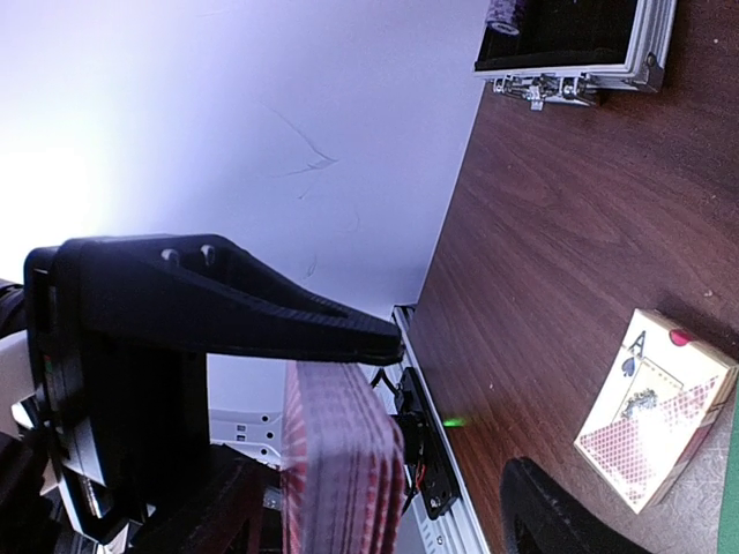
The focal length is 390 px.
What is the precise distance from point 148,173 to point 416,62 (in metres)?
0.362

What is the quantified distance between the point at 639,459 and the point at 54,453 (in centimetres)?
24.5

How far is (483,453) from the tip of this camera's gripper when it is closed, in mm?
279

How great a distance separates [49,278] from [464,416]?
14.65 inches

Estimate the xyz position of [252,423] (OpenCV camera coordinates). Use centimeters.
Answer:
(-12.6, 15.2, 36.8)

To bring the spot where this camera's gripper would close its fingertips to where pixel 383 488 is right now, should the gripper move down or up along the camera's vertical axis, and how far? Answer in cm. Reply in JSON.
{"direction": "up", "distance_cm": 2.1}

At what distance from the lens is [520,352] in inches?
11.85

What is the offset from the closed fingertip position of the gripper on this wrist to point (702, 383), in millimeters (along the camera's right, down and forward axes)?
(145, -5, 36)

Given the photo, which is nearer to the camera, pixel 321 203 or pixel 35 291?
pixel 35 291

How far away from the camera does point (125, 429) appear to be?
91 mm

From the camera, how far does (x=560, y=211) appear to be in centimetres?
27.1

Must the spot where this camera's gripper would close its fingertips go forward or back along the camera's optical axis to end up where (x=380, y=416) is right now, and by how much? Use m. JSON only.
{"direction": "back", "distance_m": 0.026}

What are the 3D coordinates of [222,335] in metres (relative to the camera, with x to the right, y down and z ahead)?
(-0.035, 0.014, 0.083)

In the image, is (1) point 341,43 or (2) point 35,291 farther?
(1) point 341,43

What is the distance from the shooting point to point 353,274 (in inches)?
21.92

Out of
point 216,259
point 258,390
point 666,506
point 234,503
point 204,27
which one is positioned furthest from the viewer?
point 258,390

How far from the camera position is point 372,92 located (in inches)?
16.95

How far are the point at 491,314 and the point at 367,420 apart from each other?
1.011 feet

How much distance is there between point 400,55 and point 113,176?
39.6 centimetres

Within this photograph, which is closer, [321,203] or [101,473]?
[101,473]

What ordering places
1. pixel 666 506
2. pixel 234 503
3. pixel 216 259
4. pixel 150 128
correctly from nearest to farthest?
pixel 234 503
pixel 216 259
pixel 666 506
pixel 150 128

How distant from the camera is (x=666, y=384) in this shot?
0.148 meters

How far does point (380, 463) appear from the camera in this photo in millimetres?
55

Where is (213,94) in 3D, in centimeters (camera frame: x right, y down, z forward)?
(-19.2, -21.3, 40.3)

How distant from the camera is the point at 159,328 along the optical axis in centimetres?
8.0

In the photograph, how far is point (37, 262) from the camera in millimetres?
76

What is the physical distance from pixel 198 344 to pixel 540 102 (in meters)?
0.279
